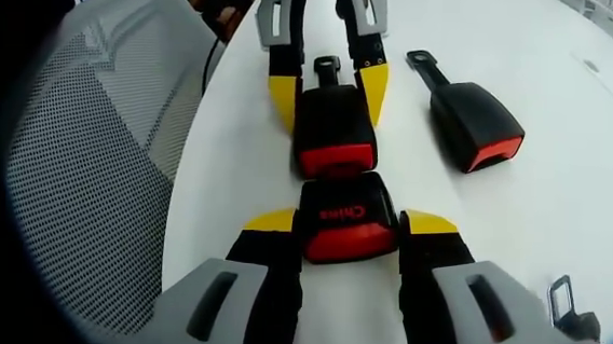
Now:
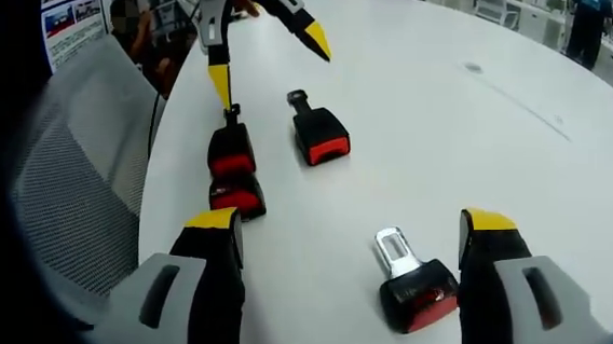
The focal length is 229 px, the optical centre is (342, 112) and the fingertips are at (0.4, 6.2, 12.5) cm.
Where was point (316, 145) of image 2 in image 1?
[489, 145]
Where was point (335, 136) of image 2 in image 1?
[511, 135]
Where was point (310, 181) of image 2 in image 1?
[464, 194]
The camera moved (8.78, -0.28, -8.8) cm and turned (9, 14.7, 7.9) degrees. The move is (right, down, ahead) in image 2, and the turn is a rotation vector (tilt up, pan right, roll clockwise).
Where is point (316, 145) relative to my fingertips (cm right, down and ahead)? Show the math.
Same point in image 1: (489, 145)
Lens distortion: too large to triangulate
Depth by eye ≈ 22.6 cm
Right of the camera = (x − centre x) × depth / focal length = (316 − 342) × 22.6 / 229 = -2.6 cm
Down from the camera = (y − centre y) × depth / focal length = (145 − 112) × 22.6 / 229 = 3.3 cm
From the fingertips = (right, down, depth) − fingertips = (-2.6, 3.3, 22.6) − (0.4, 6.2, 12.5) = (-3.0, -2.9, 10.1) cm
Between the fingers? no
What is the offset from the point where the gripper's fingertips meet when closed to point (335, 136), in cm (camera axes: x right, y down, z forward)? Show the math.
Same point in image 1: (511, 135)
Lens distortion: too large to triangulate
Depth by eye ≈ 23.3 cm
Right of the camera = (x − centre x) × depth / focal length = (335 − 342) × 23.3 / 229 = -0.7 cm
Down from the camera = (y − centre y) × depth / focal length = (136 − 112) × 23.3 / 229 = 2.4 cm
From the fingertips = (right, down, depth) − fingertips = (-0.7, 2.4, 23.3) − (0.4, 6.2, 12.5) = (-1.1, -3.8, 10.8) cm
Between the fingers? no
